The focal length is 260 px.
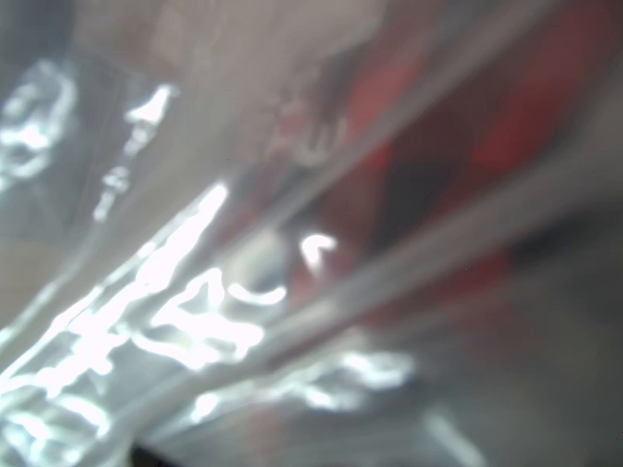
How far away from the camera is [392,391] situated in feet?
0.357

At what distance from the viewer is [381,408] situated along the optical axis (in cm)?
7.4

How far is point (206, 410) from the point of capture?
66mm

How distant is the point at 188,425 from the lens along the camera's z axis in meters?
0.061

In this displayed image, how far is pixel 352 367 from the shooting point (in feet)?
0.407

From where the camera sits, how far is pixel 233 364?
167mm

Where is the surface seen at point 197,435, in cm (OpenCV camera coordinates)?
(-2.7, 4.5, 6.0)

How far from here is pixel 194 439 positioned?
58 mm

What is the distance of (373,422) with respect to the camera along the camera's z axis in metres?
0.077

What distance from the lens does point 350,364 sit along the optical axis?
0.410ft
